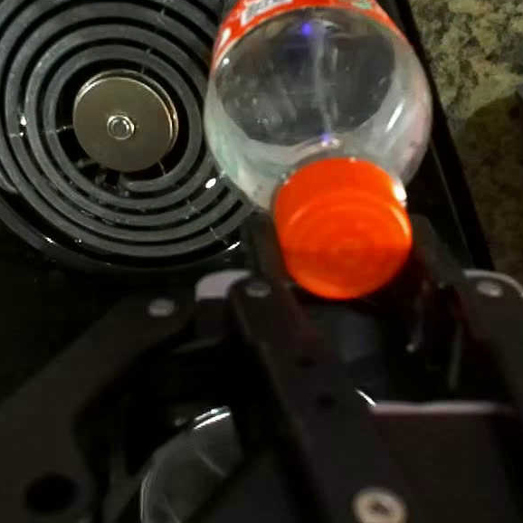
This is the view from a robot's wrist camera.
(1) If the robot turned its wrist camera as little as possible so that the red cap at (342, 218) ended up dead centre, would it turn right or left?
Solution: right
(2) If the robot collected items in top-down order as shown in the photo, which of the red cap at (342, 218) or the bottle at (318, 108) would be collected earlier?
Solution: the bottle
